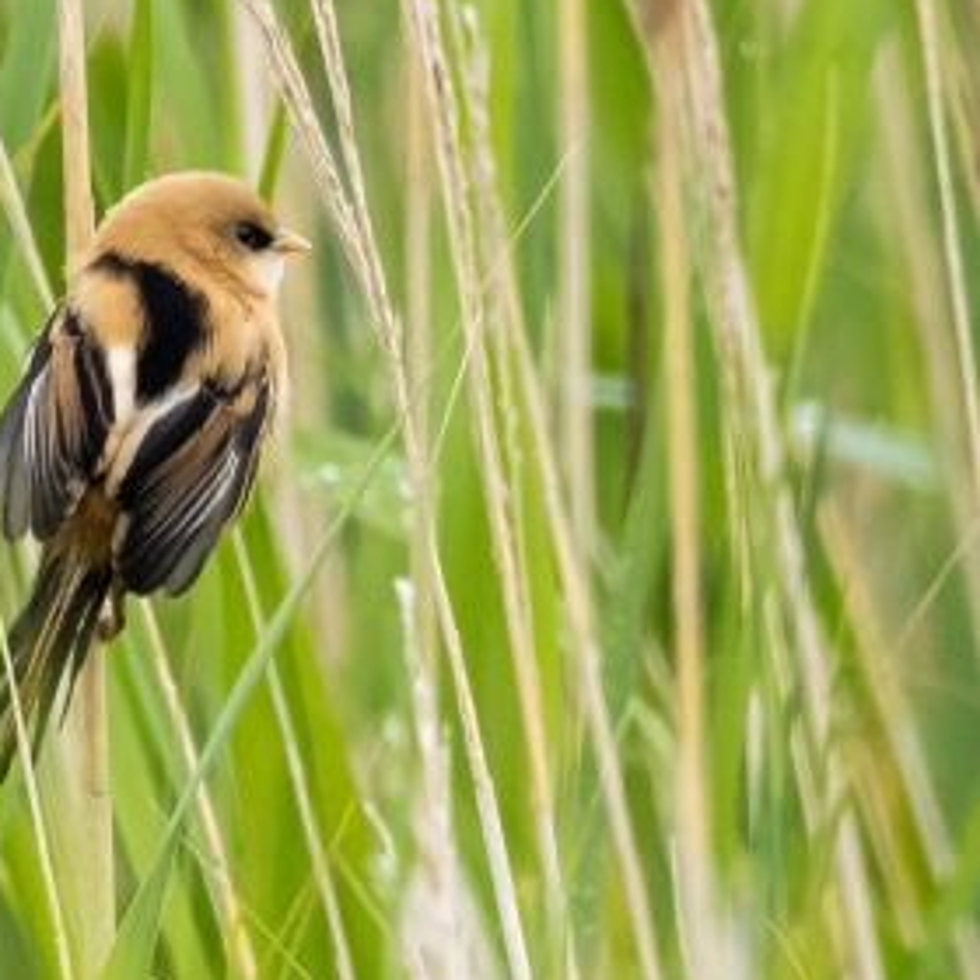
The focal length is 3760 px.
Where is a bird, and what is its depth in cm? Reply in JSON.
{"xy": [131, 425], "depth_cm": 65.2}
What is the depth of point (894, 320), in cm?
70.0
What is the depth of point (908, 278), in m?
0.70
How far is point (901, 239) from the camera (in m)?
0.70
